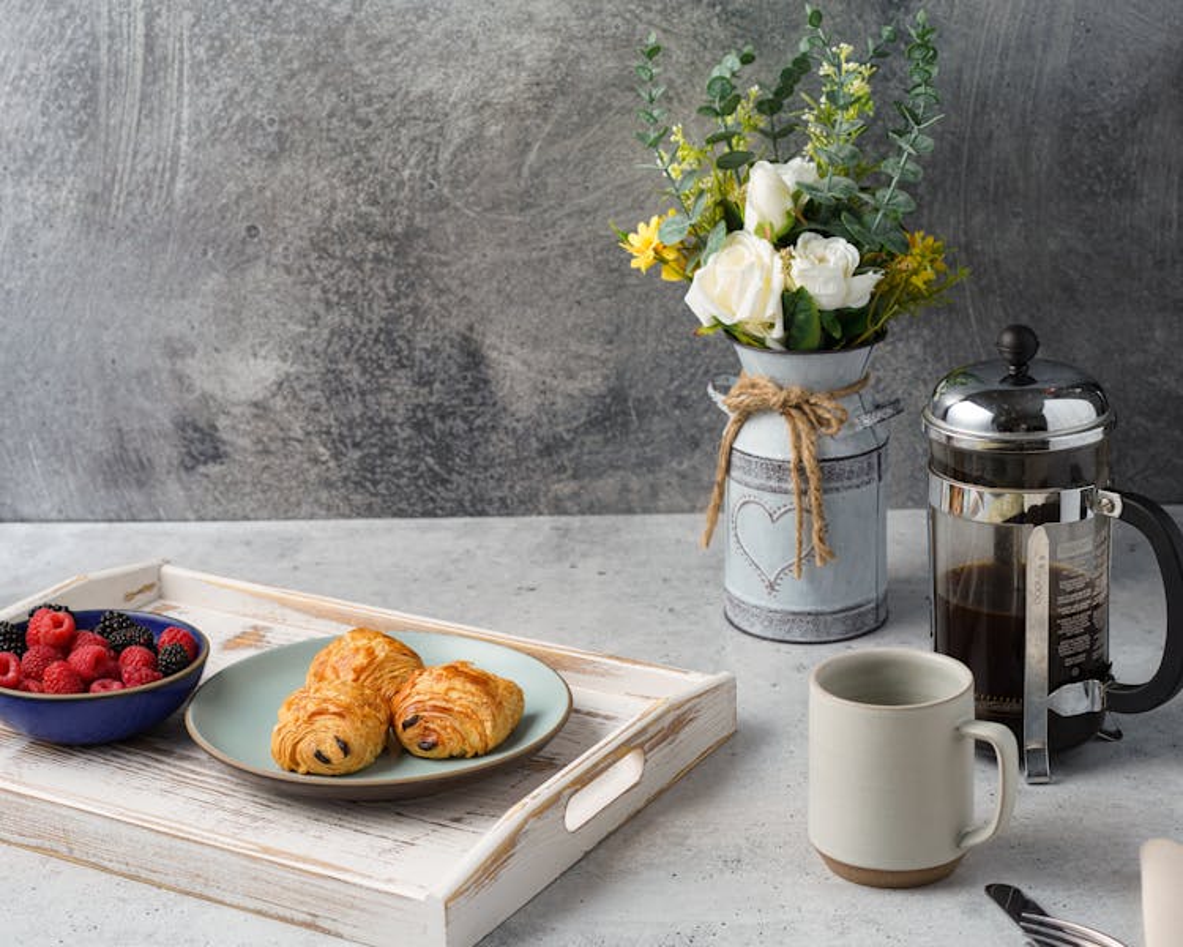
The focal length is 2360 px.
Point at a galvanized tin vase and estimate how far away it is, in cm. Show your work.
Position in the image: (775, 509)
Edges: (803, 641), (813, 354)
Apparent size = sqrt((813 - 803)^2 + (641 - 354)^2) = 287 px
Actual size ≈ 18.9 cm
Distance from the camera = focal length * actual size / apparent size = 2360 * 18.9 / 287 = 155.4 cm
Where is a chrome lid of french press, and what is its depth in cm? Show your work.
Position in the image: (1018, 401)
Edges: (925, 407), (1108, 401)
Apparent size = sqrt((1108 - 925)^2 + (407 - 401)^2) = 183 px
Actual size ≈ 10.3 cm
Distance from the camera = focal length * actual size / apparent size = 2360 * 10.3 / 183 = 132.8 cm
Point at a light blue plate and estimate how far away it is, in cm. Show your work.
Position in the image: (393, 777)
Edges: (185, 723), (570, 711)
Apparent size = sqrt((570 - 185)^2 + (723 - 711)^2) = 385 px
Actual size ≈ 22.3 cm
Distance from the camera = focal length * actual size / apparent size = 2360 * 22.3 / 385 = 136.7 cm
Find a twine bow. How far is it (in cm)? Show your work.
Position in the image: (800, 439)
Edges: (786, 387), (795, 578)
Apparent size = sqrt((795 - 786)^2 + (578 - 387)^2) = 191 px
Actual size ≈ 12.3 cm
Distance from the camera = focal length * actual size / apparent size = 2360 * 12.3 / 191 = 152.0 cm
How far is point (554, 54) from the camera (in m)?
1.722
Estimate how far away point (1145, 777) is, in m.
1.350
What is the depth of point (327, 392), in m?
1.832
